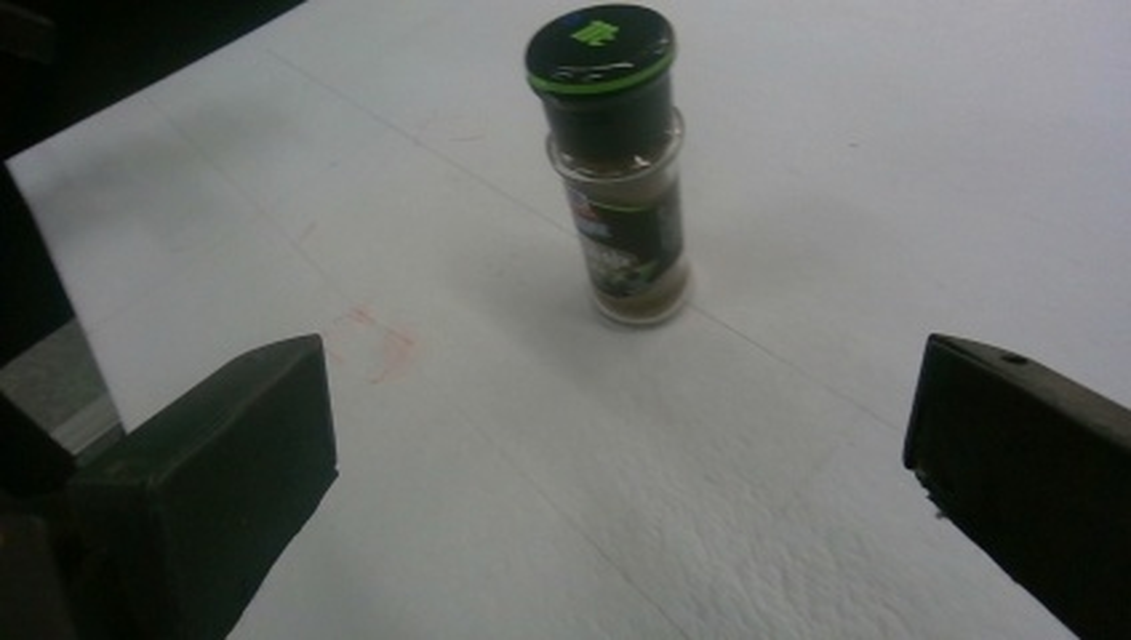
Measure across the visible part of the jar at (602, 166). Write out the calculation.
Physical size ≈ 3.6 cm
Edge pixels: (556, 170), (675, 160)
Apparent size = √((675 - 556)² + (170 - 160)²) = 119 px
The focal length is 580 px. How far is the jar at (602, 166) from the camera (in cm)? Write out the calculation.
Distance from the camera = focal length × physical size / apparent size = 580 × 3.6 / 119 = 17.5 cm
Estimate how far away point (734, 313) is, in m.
0.224
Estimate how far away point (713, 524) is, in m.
0.180
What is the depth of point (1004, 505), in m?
0.073
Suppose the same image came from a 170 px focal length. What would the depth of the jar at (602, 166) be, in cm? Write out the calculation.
Distance from the camera = focal length × physical size / apparent size = 170 × 3.6 / 119 = 5.1 cm
